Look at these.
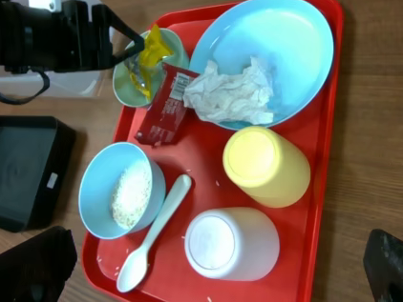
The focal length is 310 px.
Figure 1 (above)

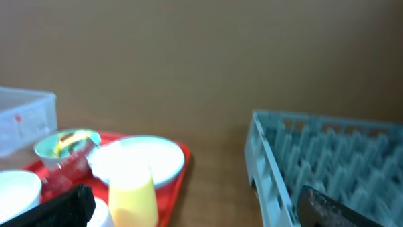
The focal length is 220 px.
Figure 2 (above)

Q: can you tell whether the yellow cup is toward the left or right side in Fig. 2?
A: Left.
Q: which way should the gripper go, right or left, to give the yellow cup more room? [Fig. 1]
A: Left.
